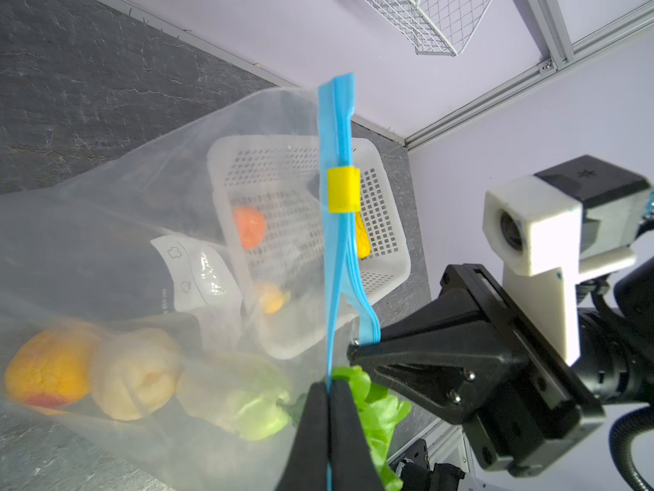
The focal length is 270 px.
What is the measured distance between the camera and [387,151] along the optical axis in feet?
2.565

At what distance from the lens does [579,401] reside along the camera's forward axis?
0.128 m

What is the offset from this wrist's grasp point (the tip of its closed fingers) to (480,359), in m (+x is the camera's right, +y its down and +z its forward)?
(0.082, 0.006, 0.050)

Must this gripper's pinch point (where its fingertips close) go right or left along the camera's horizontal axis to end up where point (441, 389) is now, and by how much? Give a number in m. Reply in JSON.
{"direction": "right", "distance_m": 0.072}

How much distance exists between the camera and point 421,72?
0.617m

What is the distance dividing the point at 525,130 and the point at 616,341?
0.685m

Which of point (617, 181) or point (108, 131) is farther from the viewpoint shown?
point (108, 131)

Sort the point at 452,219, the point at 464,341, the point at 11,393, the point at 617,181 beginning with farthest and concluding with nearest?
the point at 452,219 → the point at 11,393 → the point at 464,341 → the point at 617,181

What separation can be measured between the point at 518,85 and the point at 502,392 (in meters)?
0.774

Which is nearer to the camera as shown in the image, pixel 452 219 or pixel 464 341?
pixel 464 341

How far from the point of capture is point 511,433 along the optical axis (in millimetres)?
149

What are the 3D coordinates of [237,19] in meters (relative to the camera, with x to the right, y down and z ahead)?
(-0.146, -0.345, 0.442)

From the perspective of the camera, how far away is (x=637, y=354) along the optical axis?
16.1 centimetres

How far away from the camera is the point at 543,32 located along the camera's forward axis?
519 mm

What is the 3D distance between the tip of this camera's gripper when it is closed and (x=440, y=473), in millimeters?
556

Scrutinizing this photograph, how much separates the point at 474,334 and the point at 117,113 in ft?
1.477

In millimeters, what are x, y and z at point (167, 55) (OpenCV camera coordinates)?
(-238, -265, 405)

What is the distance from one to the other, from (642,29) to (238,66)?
2.562ft

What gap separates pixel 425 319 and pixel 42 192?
1.292 feet

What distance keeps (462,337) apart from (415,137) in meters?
0.823

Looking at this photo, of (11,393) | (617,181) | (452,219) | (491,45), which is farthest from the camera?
(452,219)

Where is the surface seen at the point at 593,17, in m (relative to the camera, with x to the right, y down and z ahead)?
(0.517, -0.415, 0.537)

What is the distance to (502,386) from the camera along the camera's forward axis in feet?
0.511

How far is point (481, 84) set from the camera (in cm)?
69.0

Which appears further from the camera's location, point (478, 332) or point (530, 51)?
point (530, 51)

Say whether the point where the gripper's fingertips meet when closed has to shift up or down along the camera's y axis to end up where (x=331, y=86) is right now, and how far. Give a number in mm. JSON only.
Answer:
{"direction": "up", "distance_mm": 104}

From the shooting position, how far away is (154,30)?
399mm
